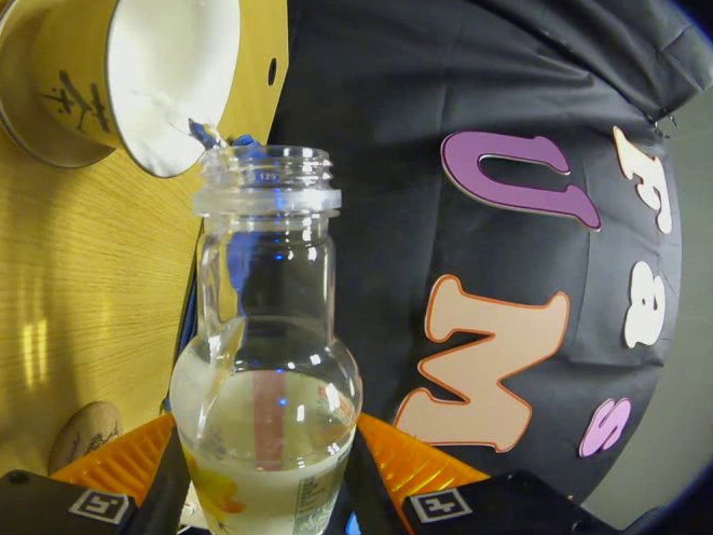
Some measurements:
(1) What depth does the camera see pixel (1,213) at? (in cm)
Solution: About 6.9 cm
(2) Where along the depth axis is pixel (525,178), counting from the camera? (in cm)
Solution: About 63.5 cm
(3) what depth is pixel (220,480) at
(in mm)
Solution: About 84 mm
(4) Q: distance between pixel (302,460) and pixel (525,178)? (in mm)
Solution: About 717 mm
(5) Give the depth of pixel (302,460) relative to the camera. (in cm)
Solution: About 8.7 cm
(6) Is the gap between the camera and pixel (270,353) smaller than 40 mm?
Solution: No
